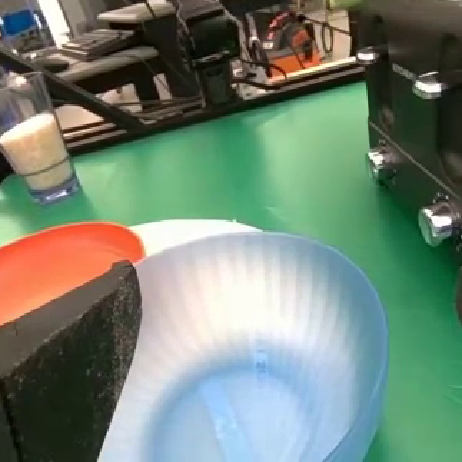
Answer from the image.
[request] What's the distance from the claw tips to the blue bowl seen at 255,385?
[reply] 167 millimeters.
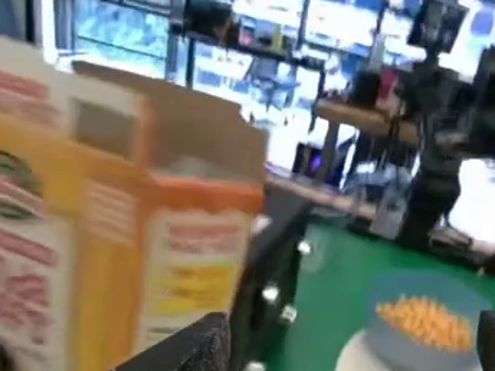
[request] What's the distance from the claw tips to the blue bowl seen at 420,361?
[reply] 429 millimeters.
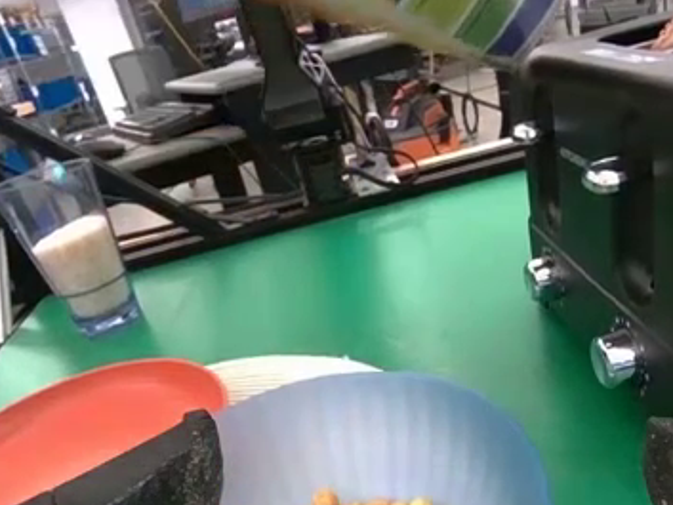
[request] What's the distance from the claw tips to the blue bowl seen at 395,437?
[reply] 169 millimeters.
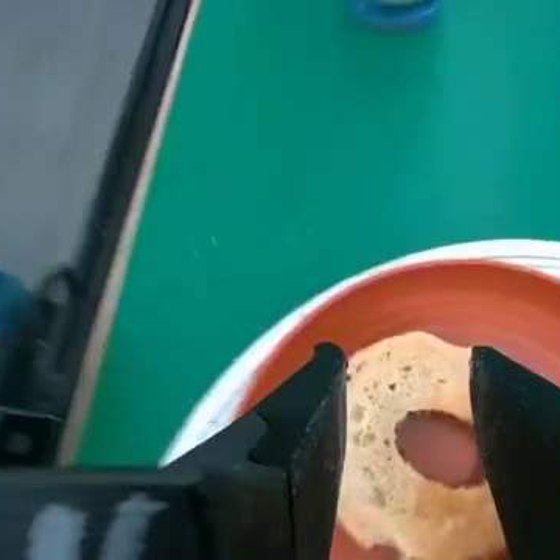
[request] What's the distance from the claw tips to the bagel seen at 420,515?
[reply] 106 millimeters.
